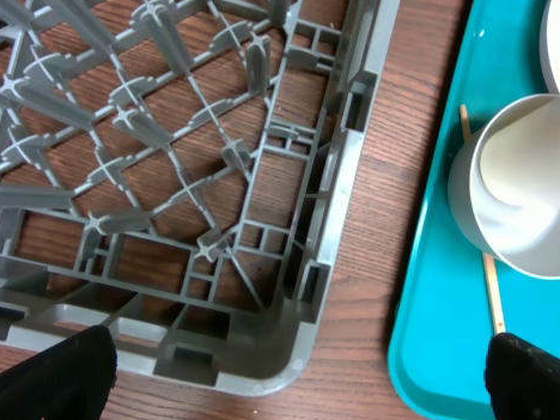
**Question:** what depth is the spot at pixel (74, 282) at
(Unit: inches) Leave out the unit.
**Answer:** 10.4

**Question:** How far is the spot at pixel (360, 29) from me, looking through this camera (inches)? Leave out the unit.
**Answer:** 8.3

**Question:** Between the spot at pixel (427, 137) and the spot at pixel (360, 29), what's the distance (inches)? Leave out the unit.
**Answer:** 4.4

**Question:** Find the distance between the spot at pixel (427, 137) and the camera. (Unit: inches) Leave out the unit.
**Answer:** 11.3

**Question:** Tell me which of the spot at pixel (160, 400) and the spot at pixel (62, 365) sits nearer to the lens.
**Answer:** spot at pixel (62, 365)

**Question:** Please estimate how far the spot at pixel (62, 365) lies from the spot at pixel (160, 400). (Unit: inches) Leave out the unit.
**Answer:** 9.2

**Question:** Let me know the depth of the spot at pixel (504, 72). (Unit: inches) Leave out the unit.
**Answer:** 11.3

